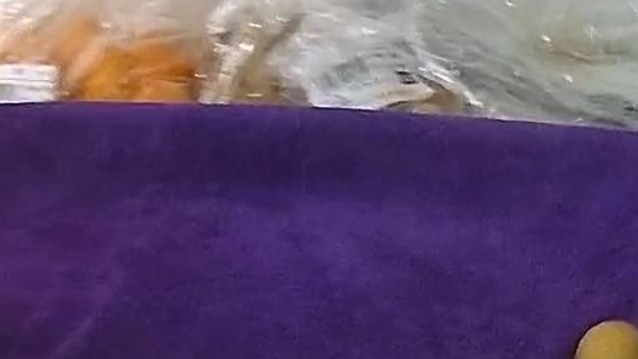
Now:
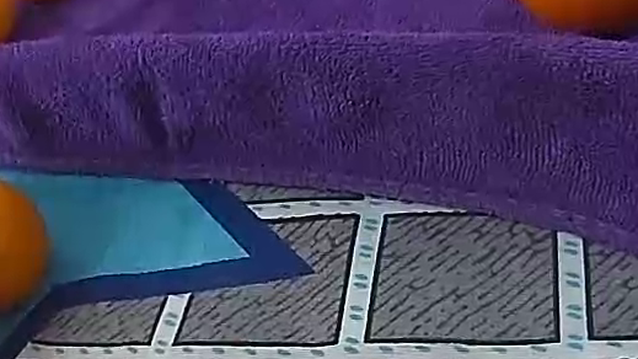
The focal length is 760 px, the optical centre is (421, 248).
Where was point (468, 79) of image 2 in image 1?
out of view
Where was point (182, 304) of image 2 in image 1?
out of view
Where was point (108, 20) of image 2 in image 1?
out of view
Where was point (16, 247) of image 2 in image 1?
out of view
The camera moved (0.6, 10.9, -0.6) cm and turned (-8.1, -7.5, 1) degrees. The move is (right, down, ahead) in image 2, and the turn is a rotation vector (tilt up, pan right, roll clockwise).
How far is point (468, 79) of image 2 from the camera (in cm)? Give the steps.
In image 1: out of view, so can't triangulate
Estimated depth ≈ 14.5 cm
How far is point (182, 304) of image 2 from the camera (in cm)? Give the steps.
In image 1: out of view, so can't triangulate
Estimated depth ≈ 16.0 cm
